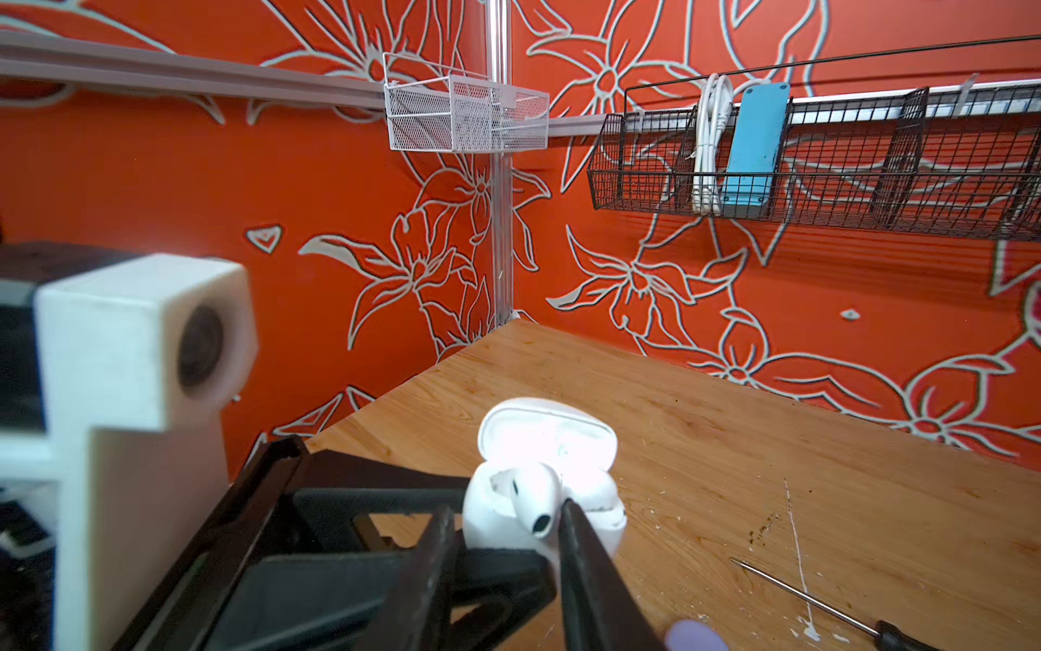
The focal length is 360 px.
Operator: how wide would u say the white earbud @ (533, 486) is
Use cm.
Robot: 1.4 cm
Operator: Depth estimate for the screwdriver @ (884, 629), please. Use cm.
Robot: 28.4 cm
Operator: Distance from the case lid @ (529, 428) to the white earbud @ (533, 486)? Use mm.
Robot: 22 mm
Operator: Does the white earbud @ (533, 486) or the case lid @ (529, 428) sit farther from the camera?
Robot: the case lid
